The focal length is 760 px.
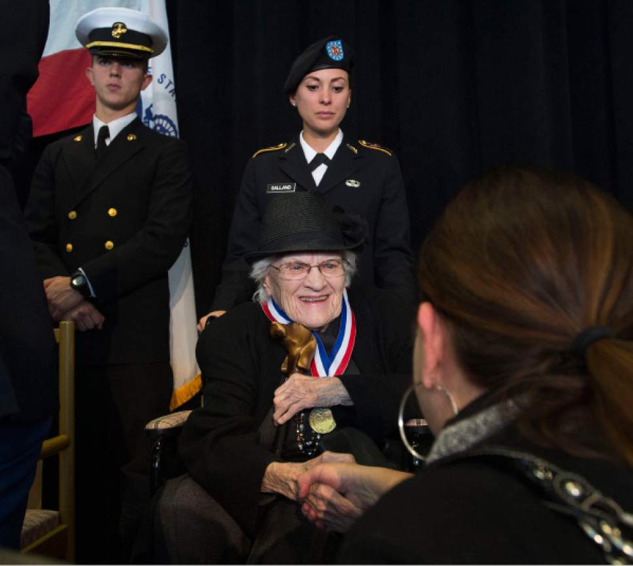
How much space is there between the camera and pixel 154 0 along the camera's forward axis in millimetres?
3117

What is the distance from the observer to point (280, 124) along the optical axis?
310cm

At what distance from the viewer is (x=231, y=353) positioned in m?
2.00

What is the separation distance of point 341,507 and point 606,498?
0.75 m

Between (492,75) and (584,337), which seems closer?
(584,337)

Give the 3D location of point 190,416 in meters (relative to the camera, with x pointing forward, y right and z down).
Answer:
(1.91, -0.31, 0.33)

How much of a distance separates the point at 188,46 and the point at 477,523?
285 centimetres

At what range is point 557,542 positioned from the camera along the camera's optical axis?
0.66 metres

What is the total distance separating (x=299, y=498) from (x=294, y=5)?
7.20 feet

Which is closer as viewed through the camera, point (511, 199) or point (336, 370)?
point (511, 199)

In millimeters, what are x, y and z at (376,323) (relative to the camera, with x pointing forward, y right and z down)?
(2131, 167, 113)

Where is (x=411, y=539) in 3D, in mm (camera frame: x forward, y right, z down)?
(665, 83, 223)

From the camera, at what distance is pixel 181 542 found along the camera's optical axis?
170 cm

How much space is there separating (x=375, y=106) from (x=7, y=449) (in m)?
2.12

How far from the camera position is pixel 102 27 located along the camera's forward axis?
2.79 meters

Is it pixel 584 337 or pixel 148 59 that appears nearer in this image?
pixel 584 337

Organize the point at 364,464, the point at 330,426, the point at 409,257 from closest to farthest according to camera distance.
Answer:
1. the point at 364,464
2. the point at 330,426
3. the point at 409,257

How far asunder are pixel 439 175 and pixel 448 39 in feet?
1.74

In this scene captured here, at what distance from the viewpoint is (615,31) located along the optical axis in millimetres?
2834

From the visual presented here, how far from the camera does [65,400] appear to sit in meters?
2.22

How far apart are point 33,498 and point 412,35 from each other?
217cm

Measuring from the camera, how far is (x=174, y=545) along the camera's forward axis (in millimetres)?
1694

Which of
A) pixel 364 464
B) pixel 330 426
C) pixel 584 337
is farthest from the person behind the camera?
pixel 330 426
